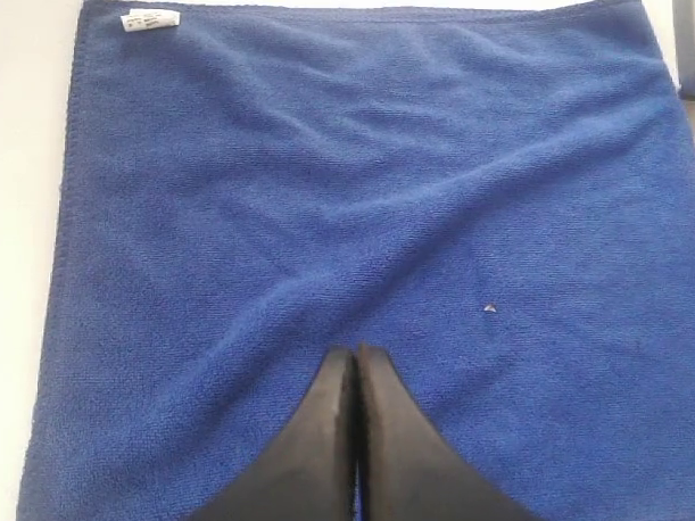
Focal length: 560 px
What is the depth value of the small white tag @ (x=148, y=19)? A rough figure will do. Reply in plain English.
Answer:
The small white tag @ (x=148, y=19) lies at roughly 32 cm from the camera.
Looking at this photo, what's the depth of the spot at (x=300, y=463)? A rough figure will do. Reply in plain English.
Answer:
The spot at (x=300, y=463) appears at a camera distance of 8 cm.
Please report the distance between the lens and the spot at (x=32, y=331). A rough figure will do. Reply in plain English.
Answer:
From the viewpoint of this photo, the spot at (x=32, y=331) is 25 cm away.
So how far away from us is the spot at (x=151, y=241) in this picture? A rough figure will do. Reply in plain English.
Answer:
The scene depth at the spot at (x=151, y=241) is 27 cm.
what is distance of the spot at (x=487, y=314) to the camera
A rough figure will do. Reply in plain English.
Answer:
The camera sees the spot at (x=487, y=314) at a depth of 27 cm.
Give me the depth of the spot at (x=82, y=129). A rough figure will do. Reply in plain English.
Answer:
The depth of the spot at (x=82, y=129) is 29 cm.
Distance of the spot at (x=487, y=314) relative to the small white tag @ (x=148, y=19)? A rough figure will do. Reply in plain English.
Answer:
The vector from the small white tag @ (x=148, y=19) to the spot at (x=487, y=314) has a length of 25 cm.
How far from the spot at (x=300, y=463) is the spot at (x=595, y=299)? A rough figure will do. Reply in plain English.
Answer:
As the crow flies, the spot at (x=595, y=299) to the spot at (x=300, y=463) is 23 cm.
